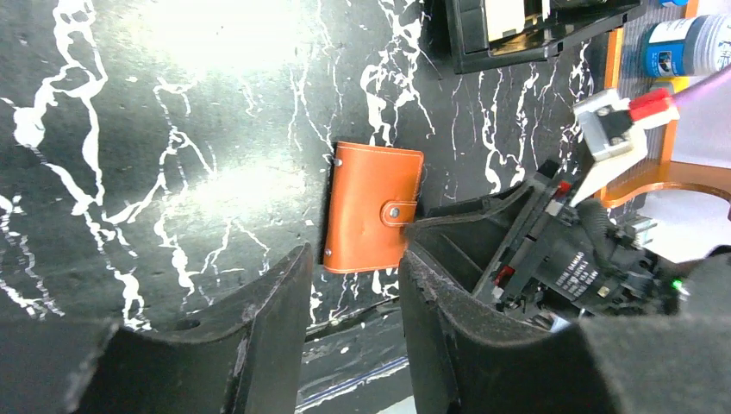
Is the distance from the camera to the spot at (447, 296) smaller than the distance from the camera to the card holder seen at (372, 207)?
Yes.
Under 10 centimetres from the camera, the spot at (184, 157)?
No.
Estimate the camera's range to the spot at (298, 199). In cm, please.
Approx. 28.9 centimetres.
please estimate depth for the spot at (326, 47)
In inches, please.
Approx. 10.6 inches.
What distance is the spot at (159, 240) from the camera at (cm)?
Approx. 24.5 centimetres.
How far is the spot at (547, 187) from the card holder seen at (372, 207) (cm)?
Approx. 12.9 centimetres.
